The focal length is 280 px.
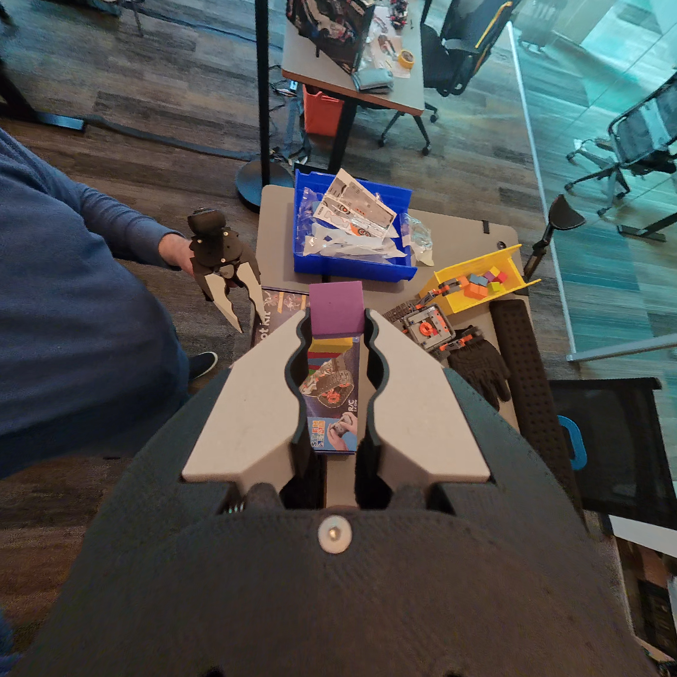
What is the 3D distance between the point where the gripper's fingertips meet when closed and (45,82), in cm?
291.7

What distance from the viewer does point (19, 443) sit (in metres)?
0.315

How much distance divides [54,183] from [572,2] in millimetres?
4693

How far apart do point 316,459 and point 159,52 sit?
2963mm

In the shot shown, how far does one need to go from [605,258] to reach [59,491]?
4.101m

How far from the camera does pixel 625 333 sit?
2.345 meters

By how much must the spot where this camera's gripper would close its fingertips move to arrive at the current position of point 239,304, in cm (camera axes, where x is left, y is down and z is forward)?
(58.7, -18.8, 153.9)

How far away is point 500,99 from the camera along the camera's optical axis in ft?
9.051

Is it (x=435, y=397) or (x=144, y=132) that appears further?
(x=144, y=132)

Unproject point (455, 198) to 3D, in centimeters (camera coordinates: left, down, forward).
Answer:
(-94.3, -113.5, 229.9)

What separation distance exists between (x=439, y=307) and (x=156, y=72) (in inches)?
106.11

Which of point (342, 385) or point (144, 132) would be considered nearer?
point (342, 385)

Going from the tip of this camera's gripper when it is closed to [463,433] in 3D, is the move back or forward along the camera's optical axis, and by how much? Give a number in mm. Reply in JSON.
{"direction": "back", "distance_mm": 80}

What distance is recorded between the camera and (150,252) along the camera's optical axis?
501 millimetres

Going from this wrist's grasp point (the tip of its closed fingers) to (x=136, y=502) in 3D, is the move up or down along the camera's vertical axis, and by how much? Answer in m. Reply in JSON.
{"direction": "down", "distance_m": 0.048}

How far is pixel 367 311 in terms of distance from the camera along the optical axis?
0.131 metres

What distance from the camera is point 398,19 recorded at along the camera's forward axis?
161.2cm

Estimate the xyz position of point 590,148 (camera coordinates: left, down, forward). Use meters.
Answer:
(-2.518, -1.901, 2.843)

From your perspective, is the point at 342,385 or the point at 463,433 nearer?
the point at 463,433

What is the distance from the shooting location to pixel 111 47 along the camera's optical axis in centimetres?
194.6

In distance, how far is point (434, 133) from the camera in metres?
2.438

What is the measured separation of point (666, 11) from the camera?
69.73 inches

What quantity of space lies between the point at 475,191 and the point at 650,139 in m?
1.293

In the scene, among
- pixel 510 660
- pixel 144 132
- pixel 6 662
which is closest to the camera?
pixel 510 660

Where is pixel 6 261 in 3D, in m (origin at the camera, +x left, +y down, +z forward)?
(0.342, -0.080, 0.292)

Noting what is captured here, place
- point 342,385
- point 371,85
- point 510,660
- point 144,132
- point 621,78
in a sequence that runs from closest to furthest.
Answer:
point 510,660
point 342,385
point 371,85
point 144,132
point 621,78

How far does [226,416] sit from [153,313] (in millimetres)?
509
